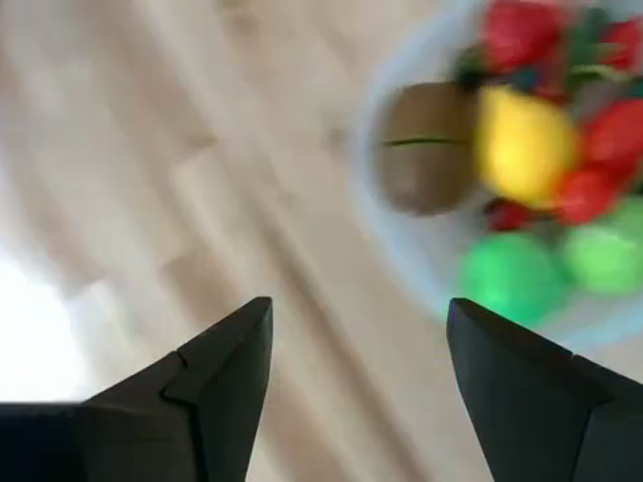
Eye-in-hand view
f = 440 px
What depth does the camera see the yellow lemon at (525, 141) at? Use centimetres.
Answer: 18.9 centimetres
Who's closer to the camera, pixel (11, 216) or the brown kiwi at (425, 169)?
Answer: the brown kiwi at (425, 169)
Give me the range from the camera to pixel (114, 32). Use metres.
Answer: 0.280 metres
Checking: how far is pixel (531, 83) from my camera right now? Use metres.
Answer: 0.190 metres
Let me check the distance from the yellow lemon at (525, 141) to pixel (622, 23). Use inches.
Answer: 2.5 inches
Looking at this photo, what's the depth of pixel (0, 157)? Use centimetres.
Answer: 30.8 centimetres
